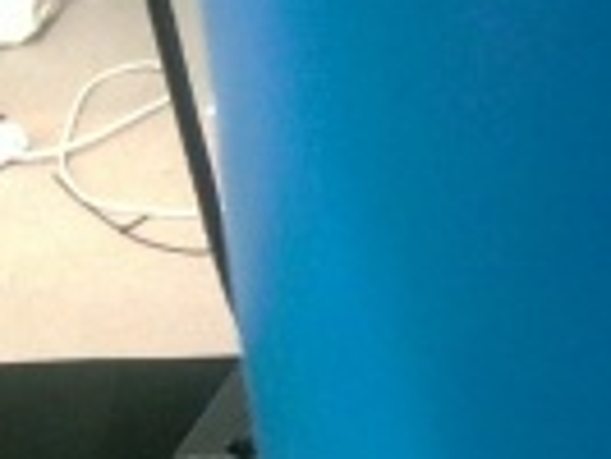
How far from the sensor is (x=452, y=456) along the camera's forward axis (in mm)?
48

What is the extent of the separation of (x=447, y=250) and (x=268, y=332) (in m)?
0.01

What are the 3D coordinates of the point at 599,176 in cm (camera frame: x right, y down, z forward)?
(1.2, -0.2, 3.9)

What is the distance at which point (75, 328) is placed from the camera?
5.553 ft

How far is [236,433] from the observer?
8.9 cm

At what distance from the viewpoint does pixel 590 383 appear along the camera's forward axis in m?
0.04

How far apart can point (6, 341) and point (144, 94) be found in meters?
0.78

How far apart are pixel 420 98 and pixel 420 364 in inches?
0.51

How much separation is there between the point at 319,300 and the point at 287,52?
1.2cm

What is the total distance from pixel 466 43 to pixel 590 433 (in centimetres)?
1.8

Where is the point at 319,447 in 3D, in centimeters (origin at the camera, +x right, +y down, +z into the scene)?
(0.1, 1.2, 5.5)

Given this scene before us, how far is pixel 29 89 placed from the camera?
2.48 m

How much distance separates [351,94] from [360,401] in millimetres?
16

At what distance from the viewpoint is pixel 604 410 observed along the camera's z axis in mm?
43

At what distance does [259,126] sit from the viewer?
50 mm

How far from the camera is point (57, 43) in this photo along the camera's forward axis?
2.67m

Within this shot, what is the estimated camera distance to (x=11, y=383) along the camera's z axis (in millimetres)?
479

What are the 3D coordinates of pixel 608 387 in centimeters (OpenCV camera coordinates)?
(1.3, 0.7, 4.3)
